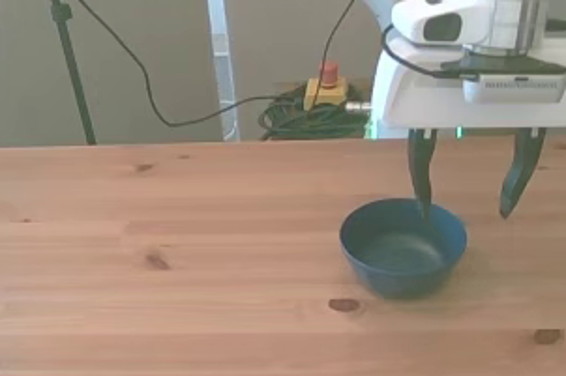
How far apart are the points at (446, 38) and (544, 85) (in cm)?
11.1
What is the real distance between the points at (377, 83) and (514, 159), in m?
0.155
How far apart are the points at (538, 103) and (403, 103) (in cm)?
12.4
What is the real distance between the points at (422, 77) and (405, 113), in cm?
3.3
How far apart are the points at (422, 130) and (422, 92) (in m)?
0.038
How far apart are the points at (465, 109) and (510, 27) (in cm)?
8.4
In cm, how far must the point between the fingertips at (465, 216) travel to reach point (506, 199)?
4.2
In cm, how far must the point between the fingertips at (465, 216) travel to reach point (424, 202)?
5.3
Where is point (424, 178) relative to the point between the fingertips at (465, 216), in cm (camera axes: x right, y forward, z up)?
-4.6, -3.8, 3.5
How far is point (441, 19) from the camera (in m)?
0.588
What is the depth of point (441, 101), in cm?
63.5
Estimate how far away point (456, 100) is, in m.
0.636
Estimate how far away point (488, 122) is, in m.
0.651
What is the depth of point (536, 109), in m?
0.653
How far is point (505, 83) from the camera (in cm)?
64.0
